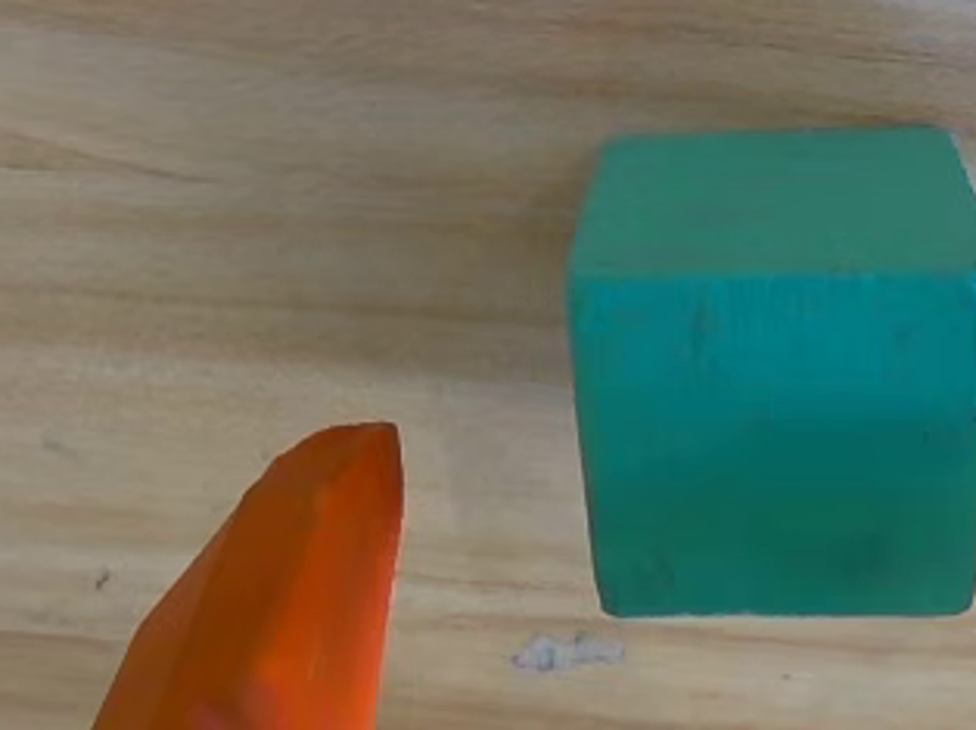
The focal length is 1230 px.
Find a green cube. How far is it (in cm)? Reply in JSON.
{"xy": [787, 296], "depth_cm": 11.2}
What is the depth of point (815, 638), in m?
0.18
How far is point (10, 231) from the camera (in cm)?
15.7
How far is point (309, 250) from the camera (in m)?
0.16
